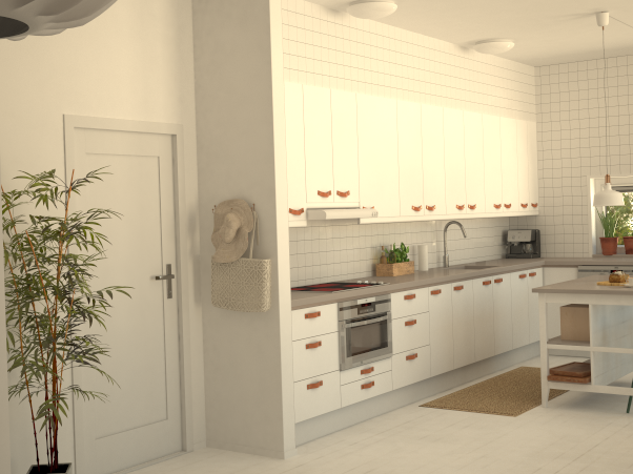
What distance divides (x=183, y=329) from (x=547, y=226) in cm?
519

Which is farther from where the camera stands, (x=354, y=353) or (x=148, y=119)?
(x=354, y=353)

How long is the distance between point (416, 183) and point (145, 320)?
9.54 ft

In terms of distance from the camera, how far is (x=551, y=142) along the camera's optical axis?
970 cm

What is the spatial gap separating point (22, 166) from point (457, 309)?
4.07 meters

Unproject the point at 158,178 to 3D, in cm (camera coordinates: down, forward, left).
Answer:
(-36, 561, 96)

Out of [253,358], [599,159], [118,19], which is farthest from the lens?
[599,159]

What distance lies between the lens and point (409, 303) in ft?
22.9

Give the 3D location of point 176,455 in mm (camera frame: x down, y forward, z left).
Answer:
(1330, 5650, 854)

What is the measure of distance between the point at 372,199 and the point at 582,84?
3.58m

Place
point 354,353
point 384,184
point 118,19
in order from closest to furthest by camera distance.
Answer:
point 118,19 → point 354,353 → point 384,184

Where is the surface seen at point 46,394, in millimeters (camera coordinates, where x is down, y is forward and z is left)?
(754, 4399, 1289)

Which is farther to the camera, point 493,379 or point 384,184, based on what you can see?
point 493,379

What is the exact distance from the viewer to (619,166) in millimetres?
9328

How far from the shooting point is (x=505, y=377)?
804 cm

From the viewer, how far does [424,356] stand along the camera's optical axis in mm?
7159

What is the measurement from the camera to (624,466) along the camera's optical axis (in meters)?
5.30

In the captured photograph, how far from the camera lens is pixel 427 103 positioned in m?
7.77

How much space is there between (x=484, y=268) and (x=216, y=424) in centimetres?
366

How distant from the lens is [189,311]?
5783 millimetres

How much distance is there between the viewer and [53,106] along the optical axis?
489cm

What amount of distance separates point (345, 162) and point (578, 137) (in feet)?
12.4

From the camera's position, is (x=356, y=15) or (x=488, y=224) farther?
(x=488, y=224)
